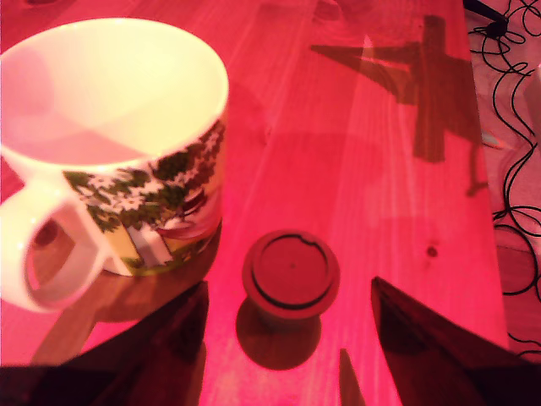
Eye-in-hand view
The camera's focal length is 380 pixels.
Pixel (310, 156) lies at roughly 229 mm from the camera.
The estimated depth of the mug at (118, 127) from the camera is 185 mm.
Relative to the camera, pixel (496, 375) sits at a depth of 67 mm.
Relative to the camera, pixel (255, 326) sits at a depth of 165 mm.
